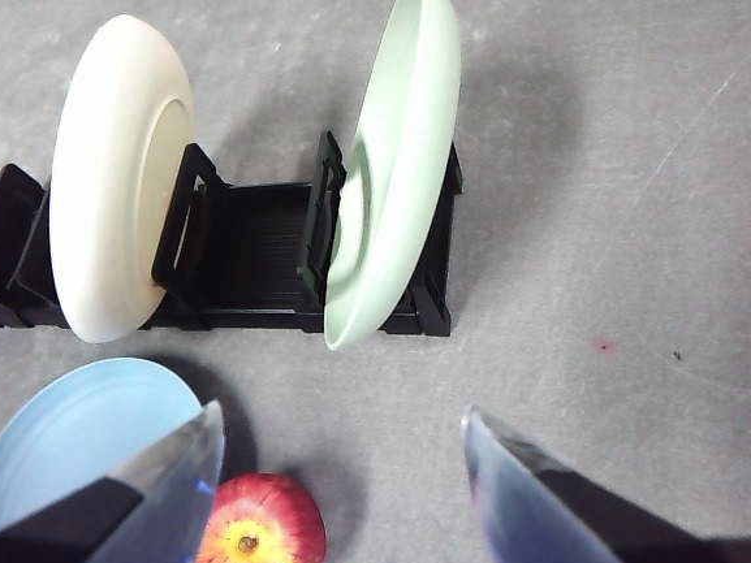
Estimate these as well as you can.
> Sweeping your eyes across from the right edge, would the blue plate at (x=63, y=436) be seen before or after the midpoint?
After
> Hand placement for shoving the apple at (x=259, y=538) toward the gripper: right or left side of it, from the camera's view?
Left
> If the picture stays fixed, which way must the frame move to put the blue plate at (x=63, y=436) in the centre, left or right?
Left
